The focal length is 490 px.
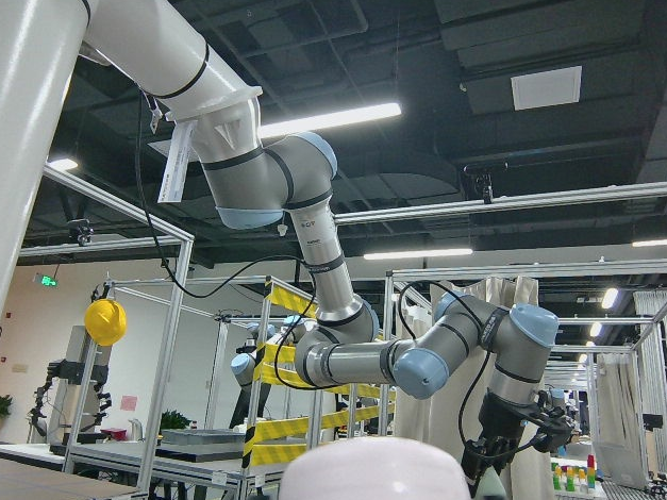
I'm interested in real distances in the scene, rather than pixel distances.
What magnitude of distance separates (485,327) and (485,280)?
1186 millimetres

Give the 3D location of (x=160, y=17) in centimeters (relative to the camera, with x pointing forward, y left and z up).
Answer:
(68.0, 24.1, 32.3)

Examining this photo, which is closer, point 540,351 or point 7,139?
point 7,139

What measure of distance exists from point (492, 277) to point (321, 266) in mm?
1133

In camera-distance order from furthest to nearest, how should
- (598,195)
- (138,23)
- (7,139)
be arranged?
1. (598,195)
2. (138,23)
3. (7,139)

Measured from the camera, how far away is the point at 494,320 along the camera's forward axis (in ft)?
2.799

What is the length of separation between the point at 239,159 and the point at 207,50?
17.9 cm

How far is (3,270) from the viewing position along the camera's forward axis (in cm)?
47.4

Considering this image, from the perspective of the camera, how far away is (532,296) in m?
1.890

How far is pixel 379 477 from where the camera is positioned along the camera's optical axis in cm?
15.2

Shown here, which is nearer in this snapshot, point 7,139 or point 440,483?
point 440,483

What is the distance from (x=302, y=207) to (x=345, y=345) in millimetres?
308

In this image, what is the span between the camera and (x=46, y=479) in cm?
168.3

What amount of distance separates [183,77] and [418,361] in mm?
570

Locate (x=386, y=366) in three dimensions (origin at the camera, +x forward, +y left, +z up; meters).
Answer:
(0.927, -0.100, -0.219)

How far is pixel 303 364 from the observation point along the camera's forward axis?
1098mm

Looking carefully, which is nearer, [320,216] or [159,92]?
[159,92]

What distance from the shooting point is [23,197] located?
1.642ft

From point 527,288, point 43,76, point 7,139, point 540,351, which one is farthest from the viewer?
point 527,288

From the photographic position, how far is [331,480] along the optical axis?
152 millimetres

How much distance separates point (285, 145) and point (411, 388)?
504 millimetres

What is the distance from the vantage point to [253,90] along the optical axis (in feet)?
2.783

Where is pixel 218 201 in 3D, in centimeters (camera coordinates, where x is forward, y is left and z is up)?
(89.5, 20.9, 8.8)
